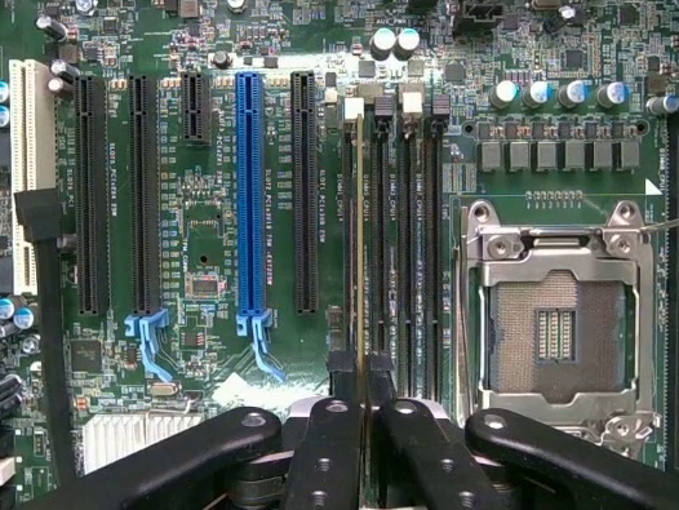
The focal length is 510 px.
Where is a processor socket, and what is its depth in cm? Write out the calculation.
Position in the image: (564, 293)
Opposite edges: (477, 331), (652, 325)
Size in pixels = sqrt((652 - 477)**2 + (331 - 325)**2) = 175 px
Physical size ~ 6.8 cm
Depth = focal length * physical size / size in pixels = 510 * 6.8 / 175 = 19.8 cm
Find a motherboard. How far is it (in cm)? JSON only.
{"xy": [306, 164], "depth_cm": 19.2}
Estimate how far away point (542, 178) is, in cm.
19.4
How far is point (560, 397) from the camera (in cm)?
19.2
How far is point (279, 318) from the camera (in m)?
0.196
